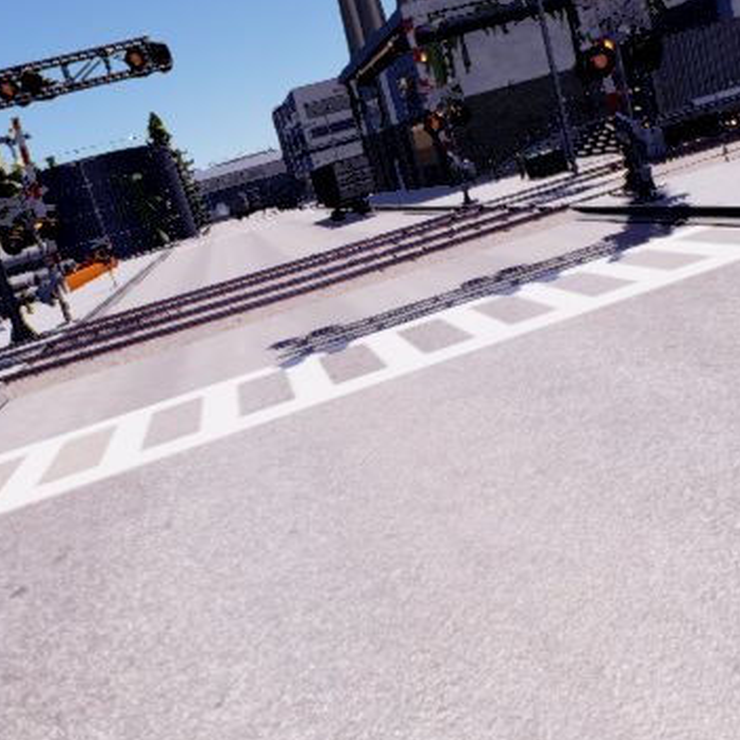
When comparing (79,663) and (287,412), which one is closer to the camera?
(79,663)

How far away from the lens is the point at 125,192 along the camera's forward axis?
78.0 m

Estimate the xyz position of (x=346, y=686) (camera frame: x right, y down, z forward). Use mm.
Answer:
(-135, 1833, 4215)

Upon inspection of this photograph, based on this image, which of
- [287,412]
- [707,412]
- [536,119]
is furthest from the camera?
[536,119]

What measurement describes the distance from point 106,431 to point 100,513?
3.40 meters

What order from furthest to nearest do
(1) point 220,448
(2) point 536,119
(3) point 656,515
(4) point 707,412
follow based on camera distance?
(2) point 536,119, (1) point 220,448, (4) point 707,412, (3) point 656,515

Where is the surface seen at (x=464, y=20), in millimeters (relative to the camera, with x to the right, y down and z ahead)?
(5398, -20027, 36376)

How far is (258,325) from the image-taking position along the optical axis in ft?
52.1

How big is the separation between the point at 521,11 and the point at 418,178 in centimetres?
1372

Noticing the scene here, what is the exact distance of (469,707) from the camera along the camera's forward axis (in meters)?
3.81

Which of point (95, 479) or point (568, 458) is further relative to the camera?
point (95, 479)

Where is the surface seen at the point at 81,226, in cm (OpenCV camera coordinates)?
(-3369, -1706, 7775)

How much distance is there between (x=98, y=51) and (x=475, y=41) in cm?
2445

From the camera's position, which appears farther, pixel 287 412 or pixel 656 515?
pixel 287 412

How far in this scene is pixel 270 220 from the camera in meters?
73.7

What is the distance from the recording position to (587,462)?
19.0ft

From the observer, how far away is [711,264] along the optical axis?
1026 cm

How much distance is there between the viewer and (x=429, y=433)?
24.0 feet

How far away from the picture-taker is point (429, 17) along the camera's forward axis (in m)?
37.5

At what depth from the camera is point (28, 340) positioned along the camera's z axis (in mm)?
22572

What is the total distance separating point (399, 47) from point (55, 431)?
33.0 meters

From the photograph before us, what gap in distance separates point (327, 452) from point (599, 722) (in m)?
4.48

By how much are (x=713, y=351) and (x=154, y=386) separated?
9.60 meters
